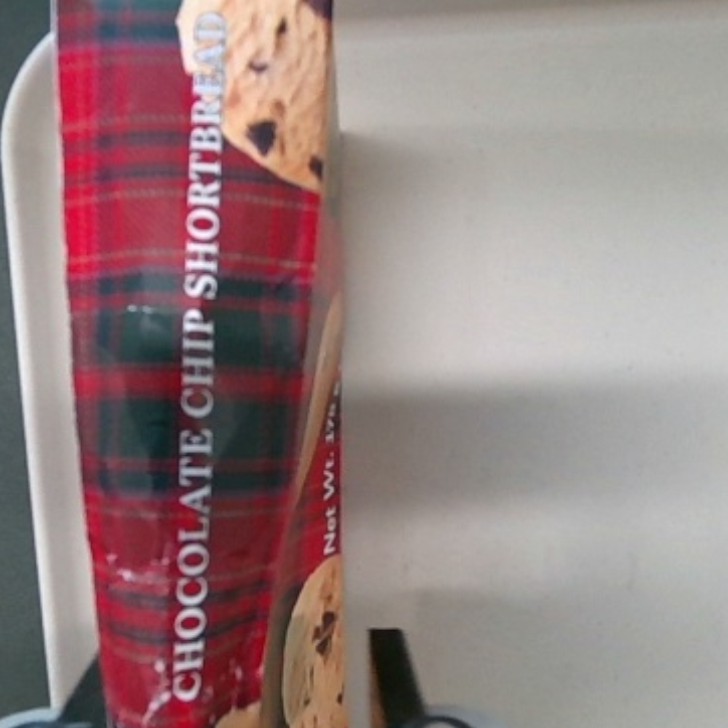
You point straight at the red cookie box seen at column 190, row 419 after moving 3 millimetres to the left and 60 millimetres up.
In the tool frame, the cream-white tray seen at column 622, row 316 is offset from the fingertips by 90 millimetres to the right, 69 millimetres up and 39 millimetres forward.
